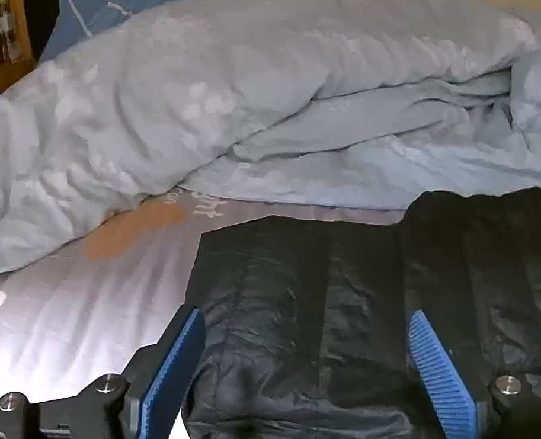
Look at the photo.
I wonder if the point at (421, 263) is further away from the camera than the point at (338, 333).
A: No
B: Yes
B
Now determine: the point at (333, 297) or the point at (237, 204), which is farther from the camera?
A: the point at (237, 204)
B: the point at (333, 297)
A
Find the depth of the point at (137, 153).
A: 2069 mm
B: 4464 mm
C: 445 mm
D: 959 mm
C
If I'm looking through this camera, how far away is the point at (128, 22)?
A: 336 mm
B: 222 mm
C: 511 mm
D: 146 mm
C
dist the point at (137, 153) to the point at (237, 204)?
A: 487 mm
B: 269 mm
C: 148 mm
C
